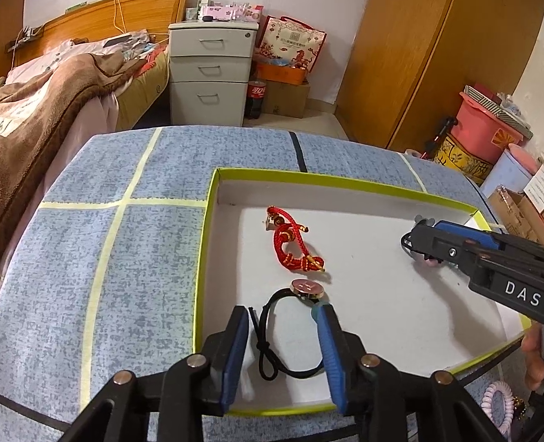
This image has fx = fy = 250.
**What's the depth to pixel x=146, y=274 (mm)? Roughly is fine. Return JSON.**
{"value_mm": 142}

**Guess how far pixel x=133, y=194 is from the lens. I need it in mm. Roughly is fine. Return JSON.**
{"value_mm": 185}

**Figure out whether pixel x=418, y=56 or pixel x=141, y=382 is nearer the camera. Return JSON.**
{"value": "pixel x=141, y=382"}

**Find the depth of pixel x=317, y=374. I need it in mm. Roughly is fine. Return JSON.**
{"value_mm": 116}

**Can you measure pixel x=141, y=382 to pixel x=146, y=274 (mm)? Roughly is fine. Return JSON.**
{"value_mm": 87}

**how far away is pixel x=133, y=194 from pixel x=317, y=374
I need it in mm. Roughly is fine. Return JSON.**
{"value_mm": 188}

